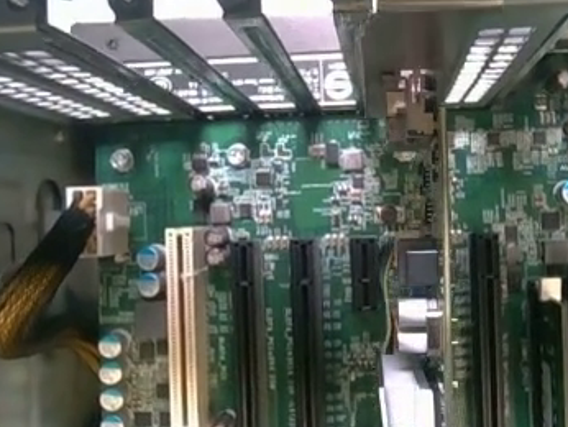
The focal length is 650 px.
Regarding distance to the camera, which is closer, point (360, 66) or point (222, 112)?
point (360, 66)

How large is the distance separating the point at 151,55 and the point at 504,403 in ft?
0.519

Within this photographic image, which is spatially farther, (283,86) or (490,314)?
(490,314)

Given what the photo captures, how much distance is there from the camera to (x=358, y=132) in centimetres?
22.6

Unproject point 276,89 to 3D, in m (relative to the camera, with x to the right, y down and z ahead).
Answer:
(-0.002, -0.037, 0.193)

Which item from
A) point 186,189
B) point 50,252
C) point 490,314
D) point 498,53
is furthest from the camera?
point 186,189

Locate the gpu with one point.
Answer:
(414, 335)

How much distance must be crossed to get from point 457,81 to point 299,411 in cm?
12.3

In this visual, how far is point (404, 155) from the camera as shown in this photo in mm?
223

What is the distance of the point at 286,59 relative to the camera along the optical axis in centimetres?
15.7

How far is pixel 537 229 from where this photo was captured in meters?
0.216

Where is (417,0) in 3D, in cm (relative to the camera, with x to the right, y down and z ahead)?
(2.4, -3.9, 11.6)

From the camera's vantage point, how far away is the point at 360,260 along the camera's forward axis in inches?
8.55

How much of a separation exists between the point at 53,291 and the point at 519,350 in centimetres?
14.9

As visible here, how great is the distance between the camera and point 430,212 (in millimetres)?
221

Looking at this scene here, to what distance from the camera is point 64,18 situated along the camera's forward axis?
0.427 feet

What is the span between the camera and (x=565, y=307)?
7.83 inches

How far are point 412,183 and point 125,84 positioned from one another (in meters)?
0.101

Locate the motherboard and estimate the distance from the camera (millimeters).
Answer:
(279, 183), 231 millimeters
